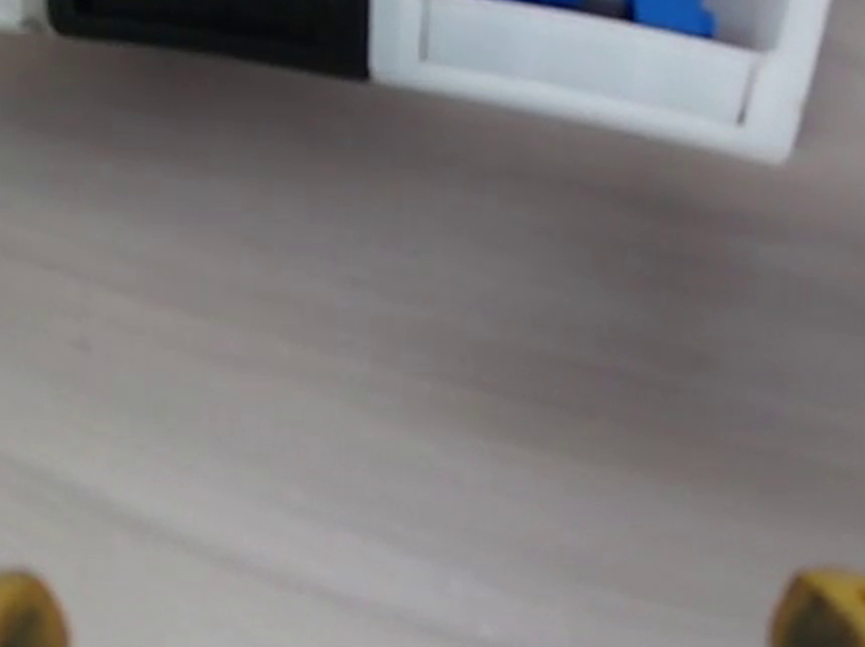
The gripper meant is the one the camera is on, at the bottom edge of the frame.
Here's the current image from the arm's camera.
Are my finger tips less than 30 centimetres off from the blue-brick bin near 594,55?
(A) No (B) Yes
B
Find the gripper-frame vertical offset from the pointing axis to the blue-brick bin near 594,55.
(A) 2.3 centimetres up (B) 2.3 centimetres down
A
